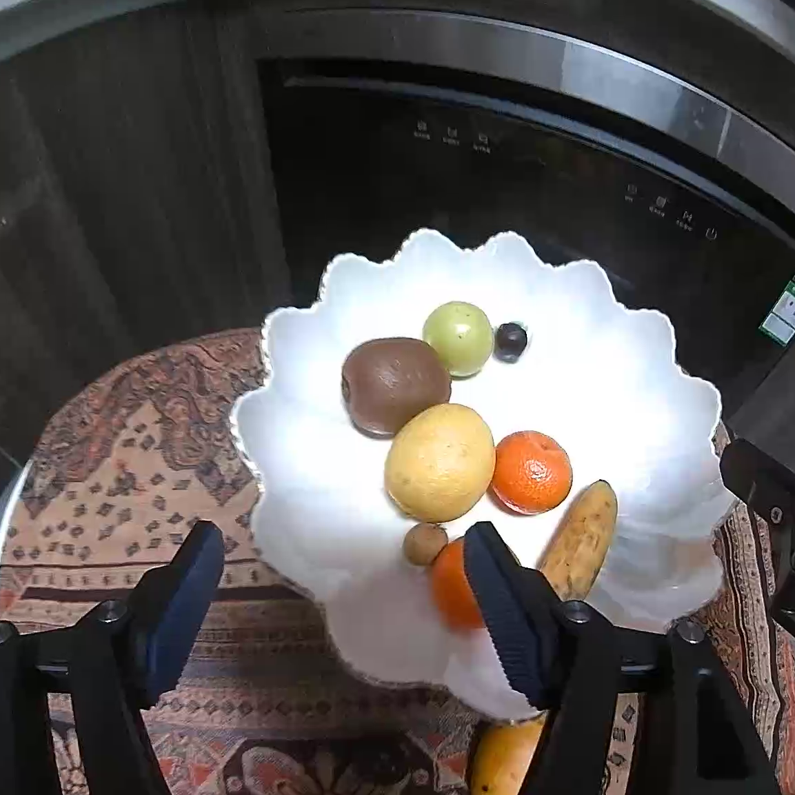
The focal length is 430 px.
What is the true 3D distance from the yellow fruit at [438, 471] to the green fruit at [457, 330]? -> around 10 centimetres
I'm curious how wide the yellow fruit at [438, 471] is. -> around 6 centimetres
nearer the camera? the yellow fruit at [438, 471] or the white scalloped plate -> the yellow fruit
